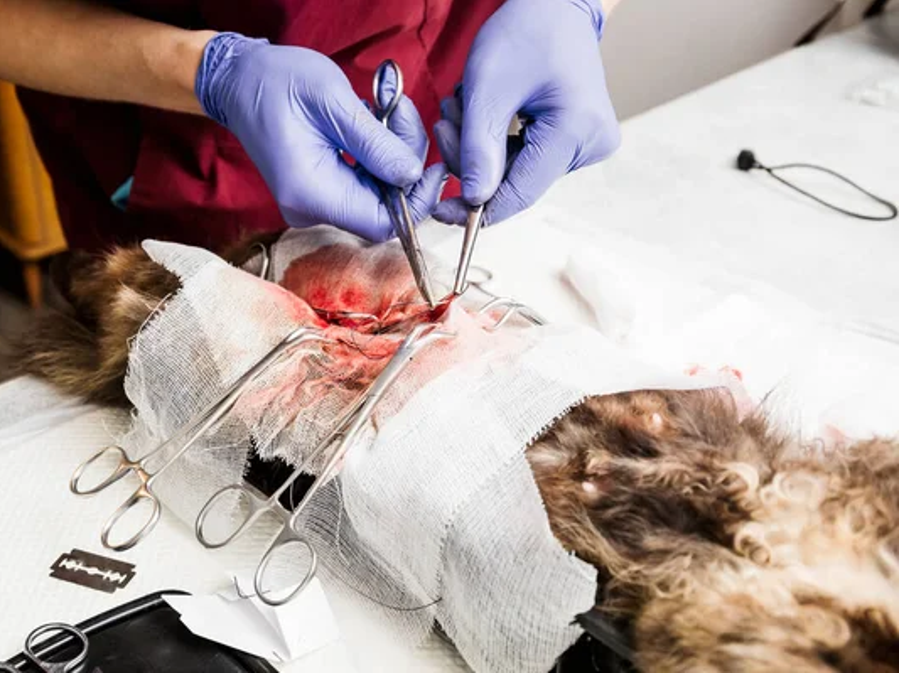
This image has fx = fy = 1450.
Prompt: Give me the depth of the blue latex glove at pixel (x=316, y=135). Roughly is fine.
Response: 891 mm

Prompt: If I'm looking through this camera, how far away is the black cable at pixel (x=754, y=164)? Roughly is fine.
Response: 1192 mm

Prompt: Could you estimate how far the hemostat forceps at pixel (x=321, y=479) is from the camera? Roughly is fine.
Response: 733 mm

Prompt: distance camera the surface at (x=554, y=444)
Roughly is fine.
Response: 744 mm

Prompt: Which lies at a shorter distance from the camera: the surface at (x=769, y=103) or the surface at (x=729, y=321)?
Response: The surface at (x=729, y=321)

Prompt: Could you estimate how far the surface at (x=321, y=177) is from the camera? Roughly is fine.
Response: 874 mm

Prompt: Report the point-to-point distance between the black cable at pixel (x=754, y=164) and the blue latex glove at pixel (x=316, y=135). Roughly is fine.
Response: 457 mm

